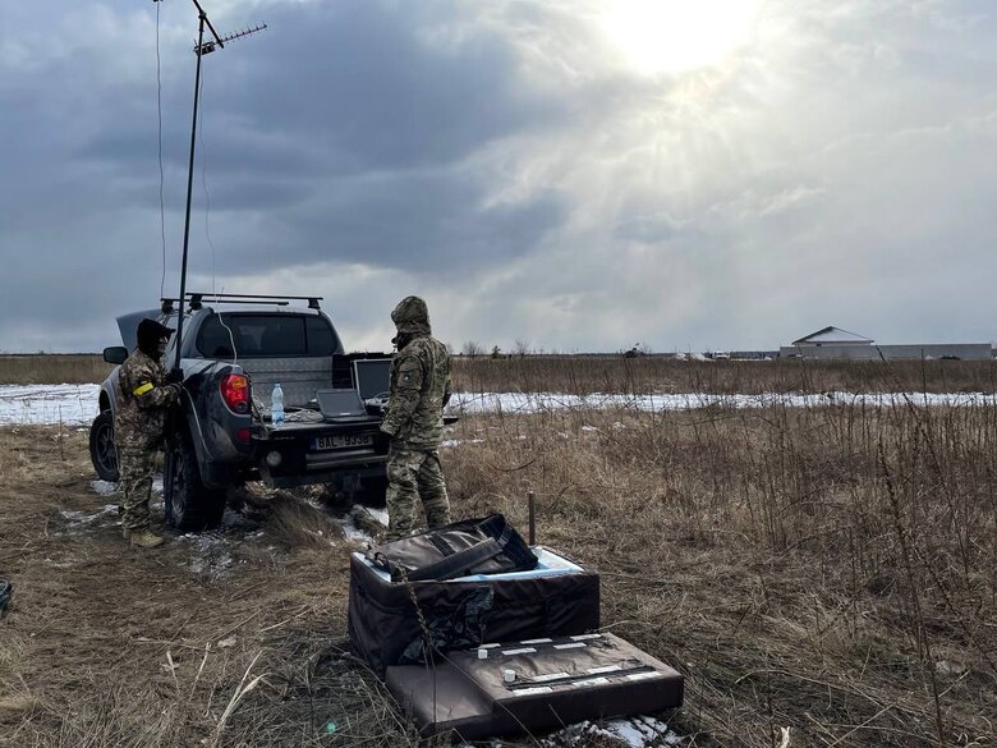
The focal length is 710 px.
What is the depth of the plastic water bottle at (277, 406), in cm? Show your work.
Edges: (275, 383), (278, 425)
Actual size: about 34.5 cm
Size in the image = sqrt((278 - 275)^2 + (425 - 383)^2) = 42 px
Depth = focal length * actual size / size in the image = 710 * 34.5 / 42 = 583.2 cm
